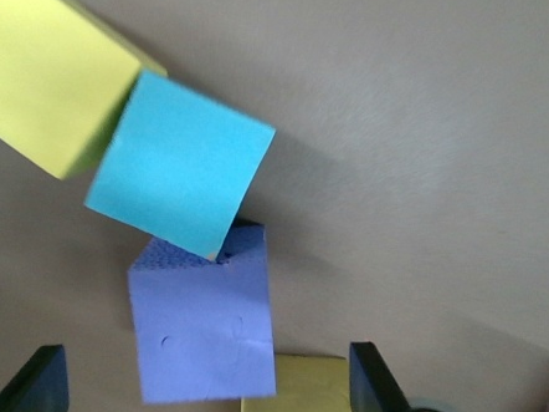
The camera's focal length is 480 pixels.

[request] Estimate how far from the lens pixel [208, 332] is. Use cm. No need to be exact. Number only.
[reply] 21
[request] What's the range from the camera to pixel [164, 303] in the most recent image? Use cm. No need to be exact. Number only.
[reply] 20
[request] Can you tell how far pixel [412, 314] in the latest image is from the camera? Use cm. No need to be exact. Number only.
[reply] 27
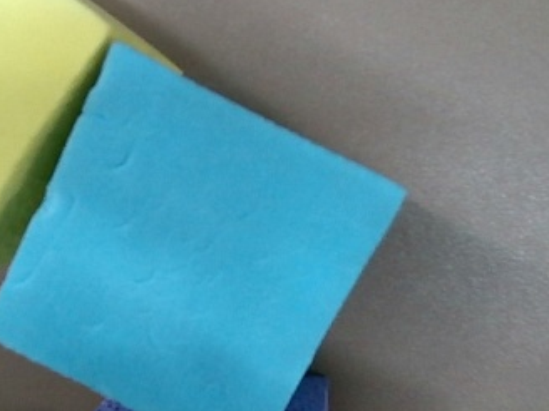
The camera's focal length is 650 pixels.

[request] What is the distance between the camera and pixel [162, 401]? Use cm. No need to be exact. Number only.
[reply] 12
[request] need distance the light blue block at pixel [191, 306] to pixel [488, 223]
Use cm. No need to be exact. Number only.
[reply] 9
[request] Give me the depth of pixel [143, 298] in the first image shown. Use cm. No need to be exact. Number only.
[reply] 20
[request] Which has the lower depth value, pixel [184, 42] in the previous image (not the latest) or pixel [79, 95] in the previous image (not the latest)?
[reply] pixel [79, 95] in the previous image (not the latest)
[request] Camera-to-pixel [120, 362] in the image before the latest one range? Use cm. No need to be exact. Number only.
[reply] 27
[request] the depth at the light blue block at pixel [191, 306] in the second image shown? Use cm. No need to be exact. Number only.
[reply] 12
